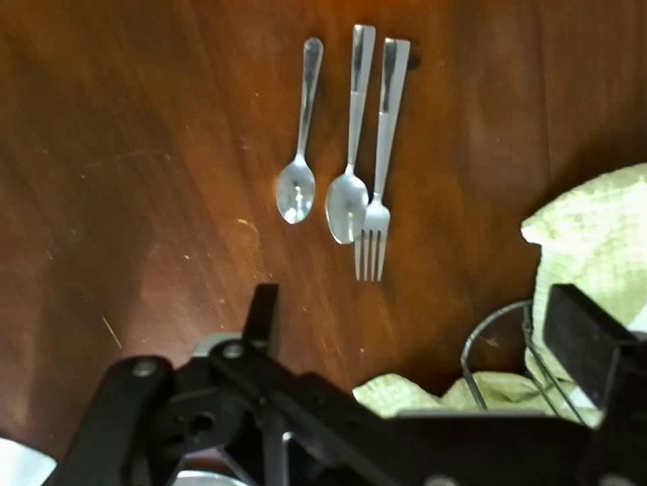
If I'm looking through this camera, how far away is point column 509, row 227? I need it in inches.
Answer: Close to 16.9 in.
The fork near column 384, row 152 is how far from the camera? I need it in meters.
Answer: I'd estimate 0.390 m.
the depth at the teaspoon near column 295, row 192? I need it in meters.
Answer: Approximately 0.402 m.
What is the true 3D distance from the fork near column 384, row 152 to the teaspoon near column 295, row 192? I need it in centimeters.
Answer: I get 7.8 cm.
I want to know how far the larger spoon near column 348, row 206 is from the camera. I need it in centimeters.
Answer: 40.4 cm, roughly.
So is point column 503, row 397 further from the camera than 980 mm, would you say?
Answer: No
